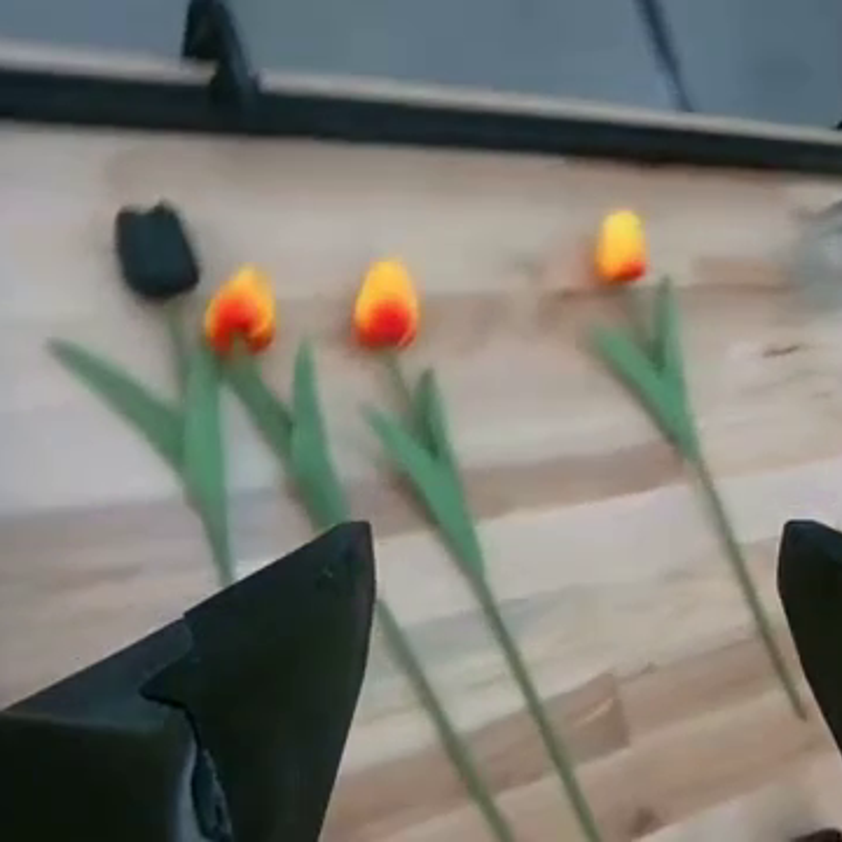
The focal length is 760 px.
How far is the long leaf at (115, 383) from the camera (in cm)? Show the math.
Real span ≈ 6.8 cm
Endpoints: (70, 341), (181, 445)
Apparent span = √((181 − 70)² + (445 − 341)²) = 152 px
Depth = focal length × real span ÷ apparent span = 760 × 6.8 ÷ 152 = 34.0 cm
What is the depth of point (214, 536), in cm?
34.2
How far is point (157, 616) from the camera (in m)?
0.324
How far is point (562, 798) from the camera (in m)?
0.375
